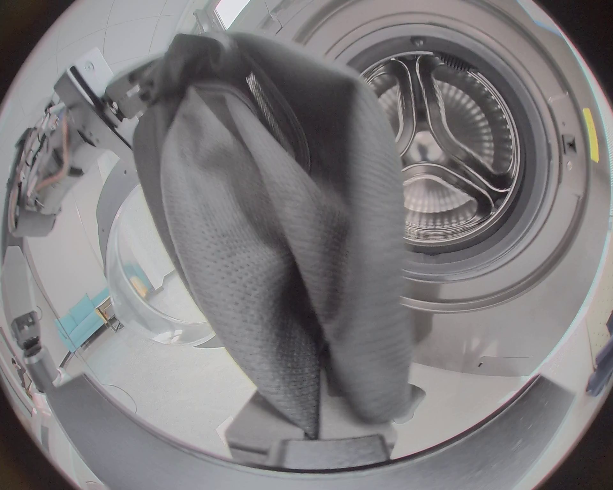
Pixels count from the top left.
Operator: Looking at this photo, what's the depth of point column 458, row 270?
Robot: approximately 0.174 metres
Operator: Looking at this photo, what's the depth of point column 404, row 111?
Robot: approximately 0.311 metres
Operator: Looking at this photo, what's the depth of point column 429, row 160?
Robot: approximately 0.338 metres
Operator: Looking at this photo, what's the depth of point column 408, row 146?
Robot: approximately 0.347 metres
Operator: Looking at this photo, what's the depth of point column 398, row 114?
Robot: approximately 0.324 metres
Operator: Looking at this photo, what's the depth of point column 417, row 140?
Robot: approximately 0.328 metres
